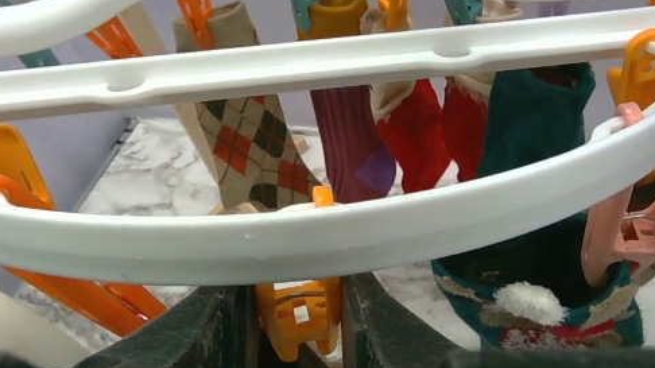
**Question:** I need to line up with the orange clip located at 200,14. How far sideways (metres)?
**Answer:** Approximately 0.044 m to the left.

**Question:** How far in front of the tool tip does the orange clip located at 200,14 sit along the gripper's pointing direction, ignoring sideways offset (metres)?
**Answer:** 0.122 m in the pointing direction.

